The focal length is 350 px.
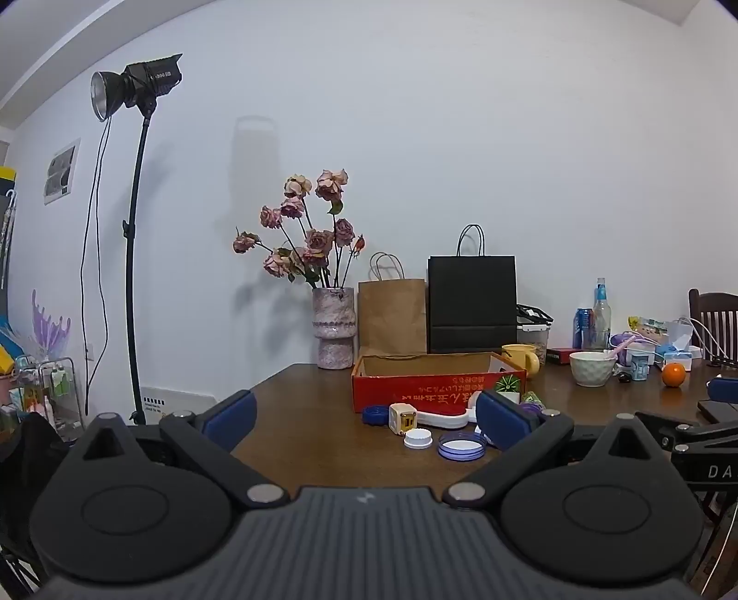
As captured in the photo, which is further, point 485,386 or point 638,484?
point 485,386

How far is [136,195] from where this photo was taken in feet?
2.772

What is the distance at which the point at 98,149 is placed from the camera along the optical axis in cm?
125.2

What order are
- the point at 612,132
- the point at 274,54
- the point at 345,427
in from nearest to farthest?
1. the point at 345,427
2. the point at 612,132
3. the point at 274,54

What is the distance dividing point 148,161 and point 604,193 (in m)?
1.847

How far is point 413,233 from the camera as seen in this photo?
1068mm

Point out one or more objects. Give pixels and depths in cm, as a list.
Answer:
- lid [461,446]: 41.6 cm

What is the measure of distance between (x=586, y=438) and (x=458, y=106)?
48.65 inches

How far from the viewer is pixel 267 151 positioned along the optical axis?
112.6cm

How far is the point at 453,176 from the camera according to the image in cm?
104.3

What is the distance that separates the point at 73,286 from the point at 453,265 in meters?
1.788

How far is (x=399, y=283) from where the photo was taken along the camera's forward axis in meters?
1.027

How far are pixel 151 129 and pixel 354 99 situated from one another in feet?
3.149

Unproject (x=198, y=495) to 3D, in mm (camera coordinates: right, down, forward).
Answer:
(-32, 35, 52)

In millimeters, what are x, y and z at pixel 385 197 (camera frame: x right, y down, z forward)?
(60, -357, 1076)

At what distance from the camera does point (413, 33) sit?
3.389ft

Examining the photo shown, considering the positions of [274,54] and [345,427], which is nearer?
[345,427]

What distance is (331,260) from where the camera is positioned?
108.8cm
